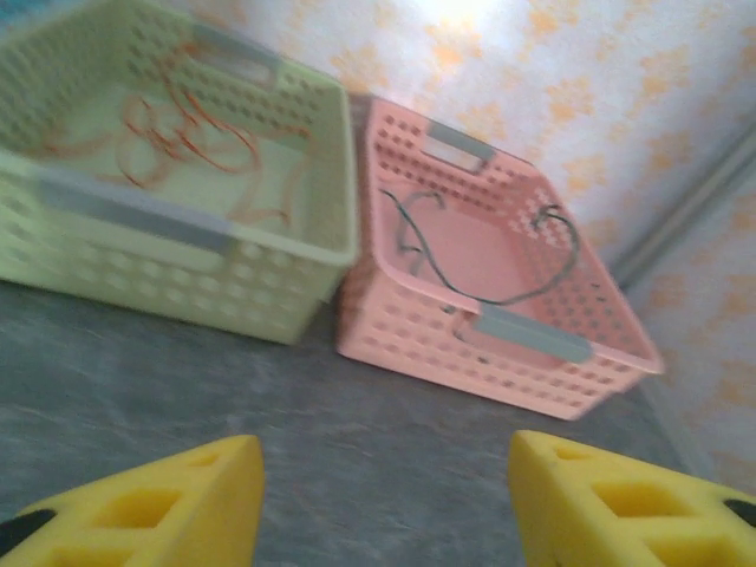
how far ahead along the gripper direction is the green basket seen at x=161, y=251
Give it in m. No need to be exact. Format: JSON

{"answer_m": 0.14}

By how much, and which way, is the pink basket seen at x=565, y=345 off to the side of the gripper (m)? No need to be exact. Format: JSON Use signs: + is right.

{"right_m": 0.11}

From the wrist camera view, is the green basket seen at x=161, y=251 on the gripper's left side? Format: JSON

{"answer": true}

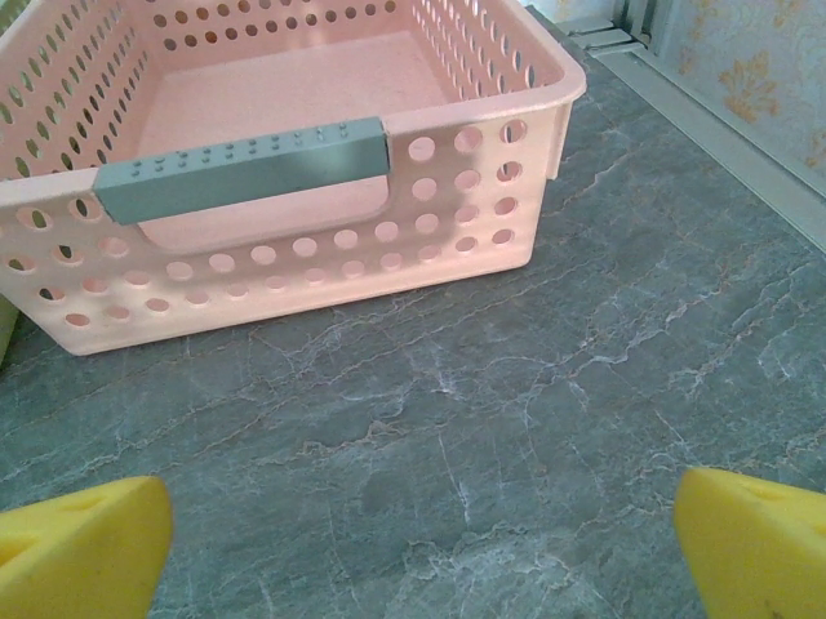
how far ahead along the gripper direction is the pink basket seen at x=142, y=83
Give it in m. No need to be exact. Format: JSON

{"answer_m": 0.29}

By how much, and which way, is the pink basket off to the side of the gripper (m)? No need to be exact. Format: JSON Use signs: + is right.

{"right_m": -0.18}

